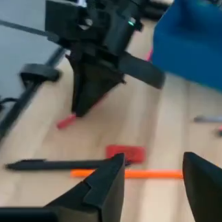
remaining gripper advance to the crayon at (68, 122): 19 cm
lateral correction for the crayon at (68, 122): Left
